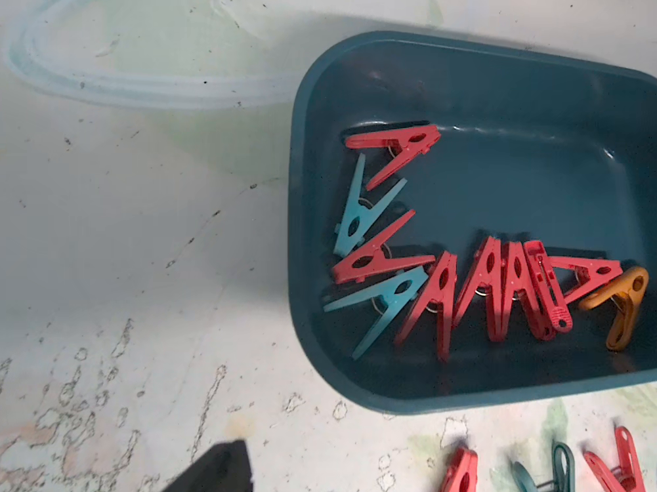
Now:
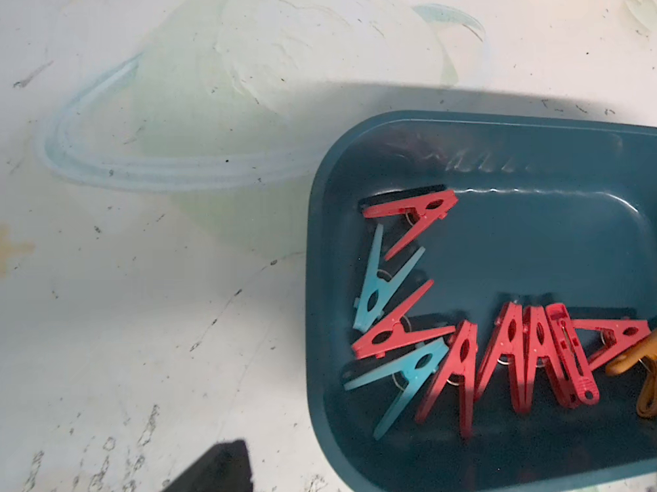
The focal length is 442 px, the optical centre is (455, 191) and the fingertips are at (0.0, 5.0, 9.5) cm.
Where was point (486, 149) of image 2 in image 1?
[470, 85]
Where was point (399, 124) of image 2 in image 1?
[382, 48]
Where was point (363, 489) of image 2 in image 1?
[344, 388]
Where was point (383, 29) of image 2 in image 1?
out of view
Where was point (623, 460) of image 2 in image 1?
[593, 376]
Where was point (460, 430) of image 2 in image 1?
[437, 352]
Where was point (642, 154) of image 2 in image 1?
[622, 101]
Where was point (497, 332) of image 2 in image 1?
[476, 264]
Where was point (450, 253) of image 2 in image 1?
[431, 187]
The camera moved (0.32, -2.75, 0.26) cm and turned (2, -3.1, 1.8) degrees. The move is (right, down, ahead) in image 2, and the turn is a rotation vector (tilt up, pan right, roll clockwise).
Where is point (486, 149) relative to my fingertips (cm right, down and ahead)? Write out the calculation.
Match in image 1: (470, 85)
Lens distortion: small, but non-square pixels can throw off triangulation
Depth by eye ≈ 25.6 cm
Right of the camera = (x − centre x) × depth / focal length = (486 − 455) × 25.6 / 442 = 1.8 cm
Down from the camera = (y − centre y) × depth / focal length = (149 − 191) × 25.6 / 442 = -2.4 cm
From the fingertips = (right, down, depth) − fingertips = (1.8, -2.4, 25.6) − (0.0, 5.0, 9.5) = (1.8, -7.4, 16.1) cm
Between the fingers? no
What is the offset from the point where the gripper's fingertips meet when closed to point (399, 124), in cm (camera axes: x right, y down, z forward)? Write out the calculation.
Match in image 1: (382, 48)
Lens distortion: small
With the camera's turn undone = (382, 48) rotated by (-2, 3.1, -1.8) degrees = (403, 68)
Disparity in y = 68 − 124 = -56 px
Pixels from centre = 68 − 191 = -123 px
Depth = (focal length × move down − pixels from centre × move ahead) / disparity = (442 × (-2.75) − (-123) × 0.26) / (-56) = (-1215.5 − (-31.98)) / (-56) = -1183.52 / (-56) = 21.1 cm
Right of the camera ≈ -2.7 cm
Down from the camera ≈ -3.0 cm
From the fingertips = (right, down, depth) − fingertips = (-2.7, -3.0, 21.1) − (0.0, 5.0, 9.5) = (-2.7, -8.0, 11.6) cm
Between the fingers? no
